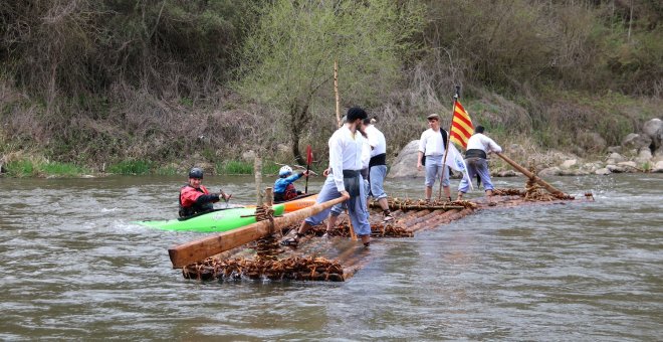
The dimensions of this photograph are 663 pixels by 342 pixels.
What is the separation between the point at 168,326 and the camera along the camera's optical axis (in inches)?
277

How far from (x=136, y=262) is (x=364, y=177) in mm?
3532

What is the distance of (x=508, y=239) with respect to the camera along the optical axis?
12.1 meters

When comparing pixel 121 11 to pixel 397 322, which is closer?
pixel 397 322

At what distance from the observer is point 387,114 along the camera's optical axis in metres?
30.6

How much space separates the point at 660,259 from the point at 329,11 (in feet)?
60.4

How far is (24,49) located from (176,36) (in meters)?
5.71

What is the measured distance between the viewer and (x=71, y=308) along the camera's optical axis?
7.75 metres

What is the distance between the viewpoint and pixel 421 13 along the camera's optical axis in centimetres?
3219

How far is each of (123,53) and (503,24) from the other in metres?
14.7

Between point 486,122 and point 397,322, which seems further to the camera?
point 486,122

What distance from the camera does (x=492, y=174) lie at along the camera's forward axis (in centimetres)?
2822

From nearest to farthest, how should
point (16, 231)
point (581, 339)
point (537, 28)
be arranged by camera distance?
point (581, 339)
point (16, 231)
point (537, 28)

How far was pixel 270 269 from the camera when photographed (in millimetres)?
8891

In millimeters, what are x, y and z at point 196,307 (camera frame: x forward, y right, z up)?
(7723, -1193, -1202)

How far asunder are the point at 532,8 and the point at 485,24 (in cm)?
246

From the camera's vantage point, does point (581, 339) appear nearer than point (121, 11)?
Yes

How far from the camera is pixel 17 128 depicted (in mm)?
28484

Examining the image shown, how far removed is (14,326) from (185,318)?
1.37 m

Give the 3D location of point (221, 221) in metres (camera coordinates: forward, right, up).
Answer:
(12.82, -1.61, -0.74)

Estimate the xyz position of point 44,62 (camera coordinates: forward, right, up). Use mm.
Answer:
(30266, -9924, 3737)

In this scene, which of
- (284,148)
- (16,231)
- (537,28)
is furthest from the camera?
(537,28)

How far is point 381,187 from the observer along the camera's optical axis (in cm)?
1373
